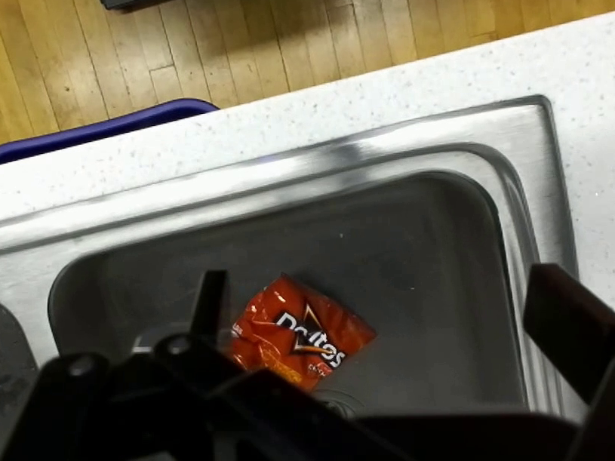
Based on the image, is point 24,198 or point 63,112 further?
point 63,112

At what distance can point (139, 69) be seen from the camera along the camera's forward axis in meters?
1.20

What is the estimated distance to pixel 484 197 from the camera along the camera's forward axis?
0.42 metres

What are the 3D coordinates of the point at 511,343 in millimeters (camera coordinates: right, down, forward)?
(163, 91, 457)

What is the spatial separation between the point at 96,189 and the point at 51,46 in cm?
95.1

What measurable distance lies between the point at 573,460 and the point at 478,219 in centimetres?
38.4

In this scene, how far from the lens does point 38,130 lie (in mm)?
1218

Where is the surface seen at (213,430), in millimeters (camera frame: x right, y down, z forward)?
(-17, 35, 97)

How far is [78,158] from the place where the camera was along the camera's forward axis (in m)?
0.39

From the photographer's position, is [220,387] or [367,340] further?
[367,340]

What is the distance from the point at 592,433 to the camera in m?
0.08

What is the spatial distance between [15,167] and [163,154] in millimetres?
108

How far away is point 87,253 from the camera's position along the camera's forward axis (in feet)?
1.34

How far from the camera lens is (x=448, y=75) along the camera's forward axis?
402 millimetres

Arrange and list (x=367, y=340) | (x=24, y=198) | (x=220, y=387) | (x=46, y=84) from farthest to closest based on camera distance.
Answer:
(x=46, y=84)
(x=367, y=340)
(x=24, y=198)
(x=220, y=387)

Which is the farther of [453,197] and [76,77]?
[76,77]

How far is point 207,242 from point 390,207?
0.581 ft

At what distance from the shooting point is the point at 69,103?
1207mm

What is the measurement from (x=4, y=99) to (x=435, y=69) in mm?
1117

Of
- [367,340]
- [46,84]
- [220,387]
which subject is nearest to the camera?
[220,387]

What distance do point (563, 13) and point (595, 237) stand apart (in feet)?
3.24

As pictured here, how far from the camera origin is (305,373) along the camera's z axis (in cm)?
56.5

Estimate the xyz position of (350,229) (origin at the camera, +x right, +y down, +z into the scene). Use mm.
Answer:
(41, -1, 537)
